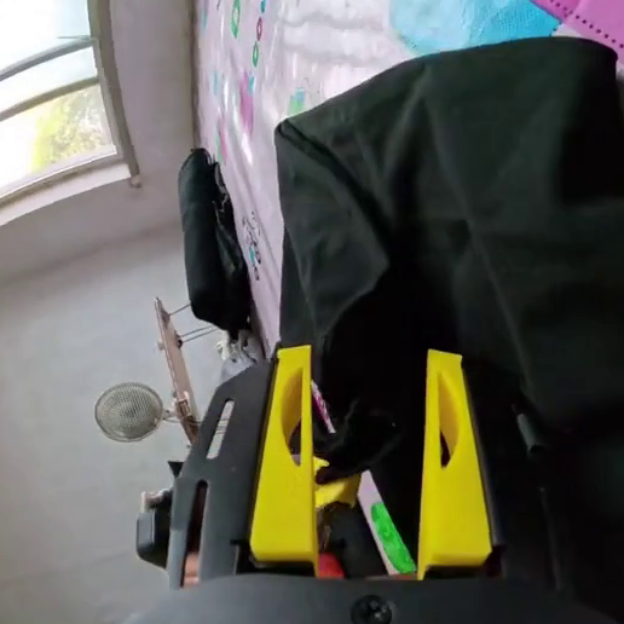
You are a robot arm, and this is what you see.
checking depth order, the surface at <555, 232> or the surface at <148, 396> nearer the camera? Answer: the surface at <555, 232>
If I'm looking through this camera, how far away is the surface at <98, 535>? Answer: 59.2 inches
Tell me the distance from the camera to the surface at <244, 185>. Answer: 28.4 inches
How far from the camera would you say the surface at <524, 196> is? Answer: 3.4 inches
